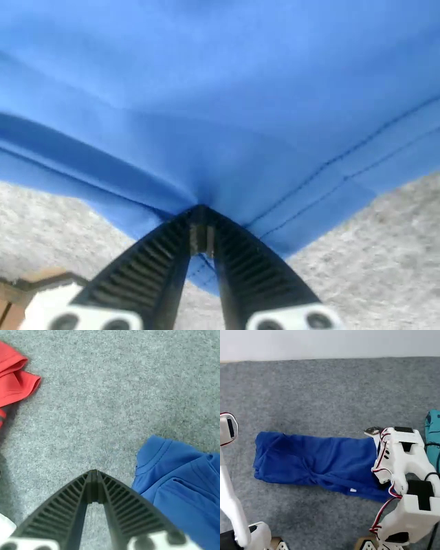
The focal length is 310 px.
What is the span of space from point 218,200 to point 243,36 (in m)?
0.06

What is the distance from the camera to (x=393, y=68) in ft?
0.26

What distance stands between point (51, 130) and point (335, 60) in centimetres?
9.8

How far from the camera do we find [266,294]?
3.30 inches

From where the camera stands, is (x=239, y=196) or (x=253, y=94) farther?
(x=239, y=196)

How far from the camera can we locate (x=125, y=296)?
81 millimetres

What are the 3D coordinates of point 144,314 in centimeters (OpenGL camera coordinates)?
(-2.0, -3.7, -7.7)

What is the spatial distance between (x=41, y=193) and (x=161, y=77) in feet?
0.29

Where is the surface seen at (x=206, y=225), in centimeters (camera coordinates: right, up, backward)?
(-0.7, -2.2, -11.5)

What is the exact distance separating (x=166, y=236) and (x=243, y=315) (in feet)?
0.13

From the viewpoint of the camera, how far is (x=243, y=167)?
0.11m

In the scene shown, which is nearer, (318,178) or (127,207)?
(318,178)

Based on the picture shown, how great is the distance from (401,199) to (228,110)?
0.06 m

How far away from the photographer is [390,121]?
3.41 inches

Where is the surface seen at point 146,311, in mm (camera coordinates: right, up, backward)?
(-20, -37, -78)

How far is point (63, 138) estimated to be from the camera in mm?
115

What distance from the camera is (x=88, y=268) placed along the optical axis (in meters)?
0.18

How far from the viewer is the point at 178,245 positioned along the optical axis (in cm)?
10.3

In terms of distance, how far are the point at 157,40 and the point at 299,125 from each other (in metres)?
0.05

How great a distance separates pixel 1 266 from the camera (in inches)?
8.03
